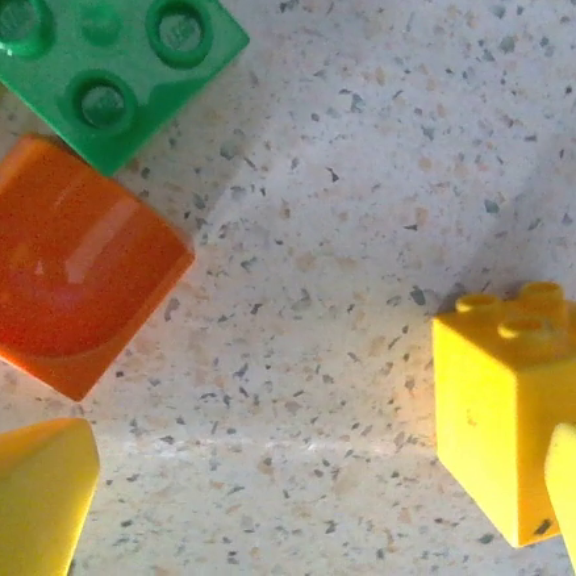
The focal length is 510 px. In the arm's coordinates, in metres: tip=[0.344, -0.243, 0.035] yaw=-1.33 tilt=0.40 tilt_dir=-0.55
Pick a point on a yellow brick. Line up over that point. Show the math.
Yellow brick: at (543, 399)
Spot straight below the gripper: (291, 394)
Error right in the picture ≈ 0.039 m
Error up in the picture ≈ 0.009 m
Picture right, in the arm's axes = (cos(yaw), sin(yaw)) = (cos(-1.33), sin(-1.33)) = (0.238, -0.971)
Picture up, in the arm's axes = (-sin(yaw), cos(yaw)) = (0.971, 0.238)
Move = error right · picture right + error up · picture up = 0.039 · (0.238, -0.971) + 0.009 · (0.971, 0.238) = (0.018, -0.036) m
Goal = tip + move = (0.344, -0.243) + (0.018, -0.036) = (0.362, -0.279) m
Length of the move = √(0.018² + (-0.036)²) = 0.040 m
Lined up to begin with (within 0.02 m)? 0.040 ≥ 0.02, so no
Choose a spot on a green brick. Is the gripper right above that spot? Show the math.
Green brick: at (91, 38)
Spot straight below the gripper: (291, 394)
Error right in the picture ≈ -0.034 m
Error up in the picture ≈ 0.068 m
Picture right, in the arm's axes = (cos(yaw), sin(yaw)) = (cos(-1.33), sin(-1.33)) = (0.238, -0.971)
Picture up, in the arm's axes = (-sin(yaw), cos(yaw)) = (0.971, 0.238)
Move = error right · picture right + error up · picture up = -0.034 · (0.238, -0.971) + 0.068 · (0.971, 0.238) = (0.058, 0.049) m
Goal = tip + move = (0.344, -0.243) + (0.058, 0.049) = (0.402, -0.194) m
Length of the move = √(0.058² + 0.049²) = 0.076 m
Lined up (within 0.02 m)? 0.076 ≥ 0.02, so no
